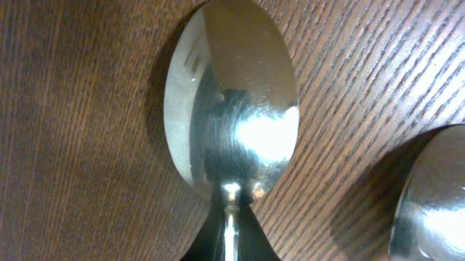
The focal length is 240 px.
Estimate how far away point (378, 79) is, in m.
0.078
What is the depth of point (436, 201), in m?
0.080
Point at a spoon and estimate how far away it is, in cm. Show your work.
Location: (231, 104)
Endpoints: (166, 130), (297, 130)
Apparent span = 297 - 166 = 131 px
Actual span ≈ 4.3 cm
Distance = focal length * actual span / apparent span = 240 * 4.3 / 131 = 7.9 cm
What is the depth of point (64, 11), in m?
0.074
